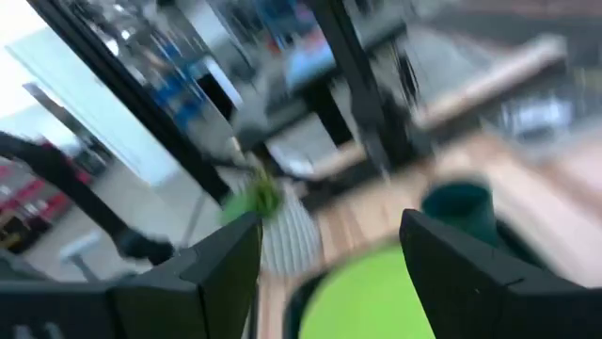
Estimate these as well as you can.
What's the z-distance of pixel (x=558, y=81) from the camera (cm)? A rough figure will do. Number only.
54
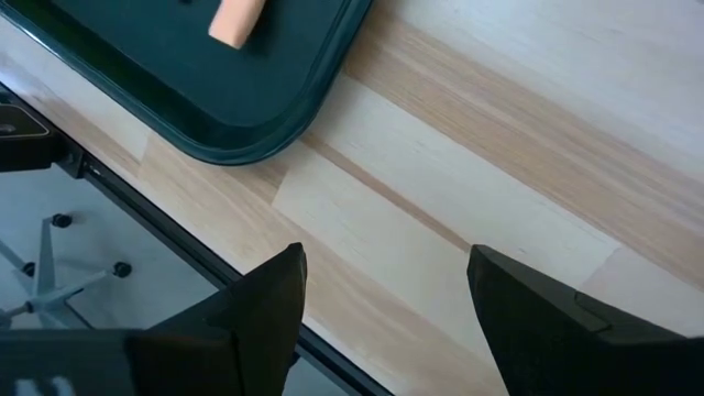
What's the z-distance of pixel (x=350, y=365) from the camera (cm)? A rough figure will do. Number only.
22
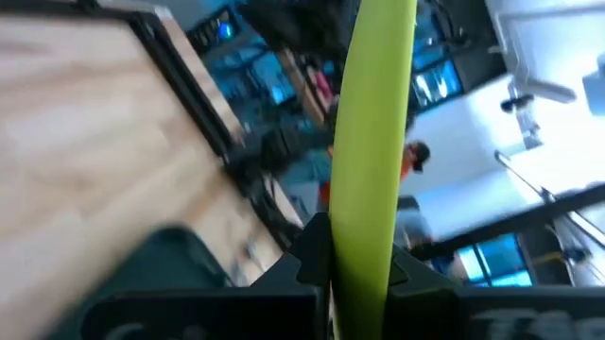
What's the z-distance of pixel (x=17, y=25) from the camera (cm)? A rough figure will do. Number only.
38
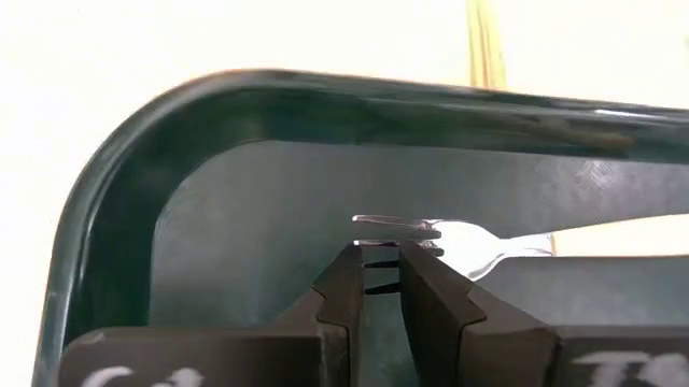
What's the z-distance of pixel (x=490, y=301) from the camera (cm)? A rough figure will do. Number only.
7
